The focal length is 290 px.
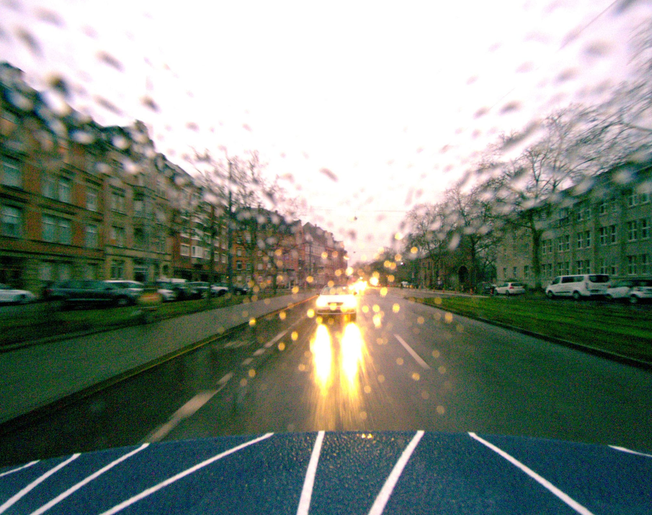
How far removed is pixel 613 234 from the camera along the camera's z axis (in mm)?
32972

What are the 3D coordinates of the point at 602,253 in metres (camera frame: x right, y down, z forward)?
(31.42, -0.28, 33.93)

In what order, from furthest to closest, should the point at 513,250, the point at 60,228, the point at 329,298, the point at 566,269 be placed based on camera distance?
the point at 513,250 → the point at 566,269 → the point at 60,228 → the point at 329,298

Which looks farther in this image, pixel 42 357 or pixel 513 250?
pixel 513 250

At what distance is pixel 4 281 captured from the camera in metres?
20.4

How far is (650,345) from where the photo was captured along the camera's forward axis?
6.18 metres

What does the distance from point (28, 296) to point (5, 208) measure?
7703 millimetres

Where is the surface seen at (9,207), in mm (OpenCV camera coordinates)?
(-22680, -3457, 21101)

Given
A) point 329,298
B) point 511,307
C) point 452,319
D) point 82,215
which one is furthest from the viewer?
point 82,215

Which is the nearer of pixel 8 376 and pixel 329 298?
pixel 8 376

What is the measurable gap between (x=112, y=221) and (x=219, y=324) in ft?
89.9

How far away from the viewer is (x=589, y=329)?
8262mm

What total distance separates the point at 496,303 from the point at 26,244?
33.3 metres

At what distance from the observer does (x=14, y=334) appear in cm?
696

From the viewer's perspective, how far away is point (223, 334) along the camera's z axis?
8.78 meters

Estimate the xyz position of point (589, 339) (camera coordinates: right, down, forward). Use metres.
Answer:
(6.21, 1.96, 6.85)

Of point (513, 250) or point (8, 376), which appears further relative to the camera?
point (513, 250)

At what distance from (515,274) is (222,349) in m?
56.0

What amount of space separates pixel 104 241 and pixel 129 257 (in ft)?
10.9

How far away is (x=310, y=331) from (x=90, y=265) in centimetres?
2830

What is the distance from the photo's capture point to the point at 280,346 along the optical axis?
24.8 feet

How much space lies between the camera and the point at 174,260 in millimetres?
39364

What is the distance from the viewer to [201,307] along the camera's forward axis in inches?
586
